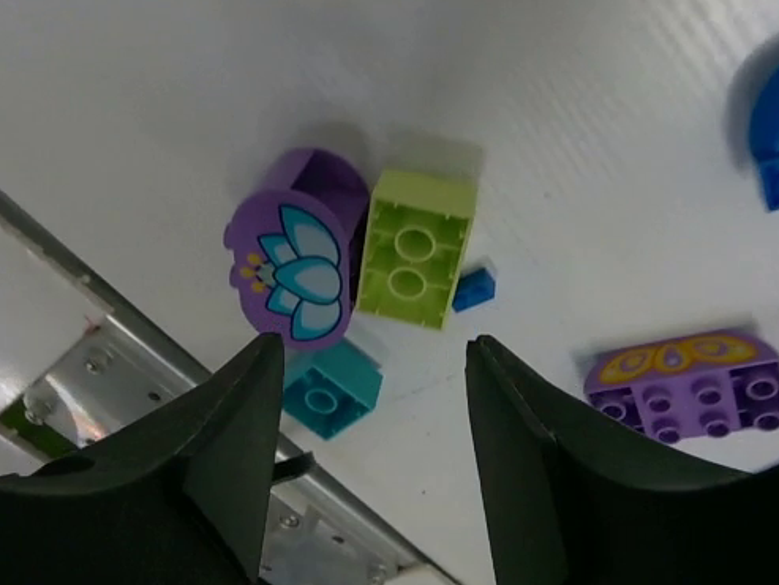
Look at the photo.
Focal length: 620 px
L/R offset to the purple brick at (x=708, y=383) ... 11.0 centimetres to the right
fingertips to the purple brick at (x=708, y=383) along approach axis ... 2.0 centimetres
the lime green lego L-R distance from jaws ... 1.5 centimetres to the right
